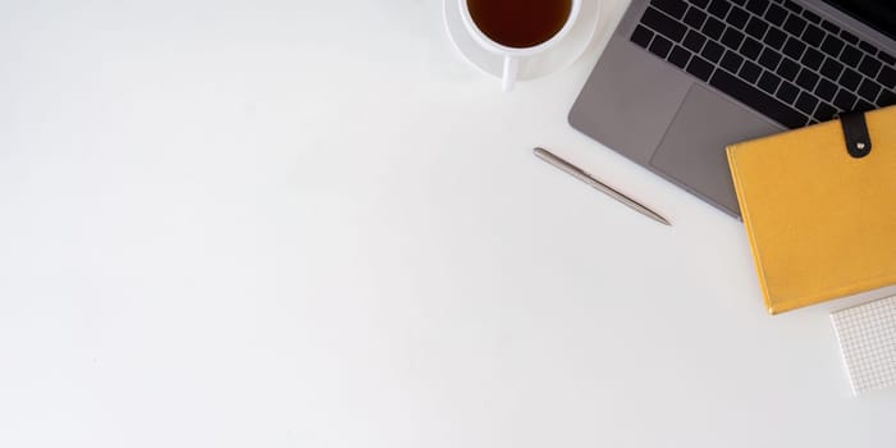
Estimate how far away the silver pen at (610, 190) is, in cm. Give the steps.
Edges: (533, 148), (671, 225)
Actual size across the line of sight ≈ 16.3 cm
Size in pixels = √((671 − 533)² + (225 − 148)²) = 158 px
Focal length ≈ 830 px
Distance = focal length × actual size / size in pixels = 830 × 16.3 / 158 = 85.6 cm
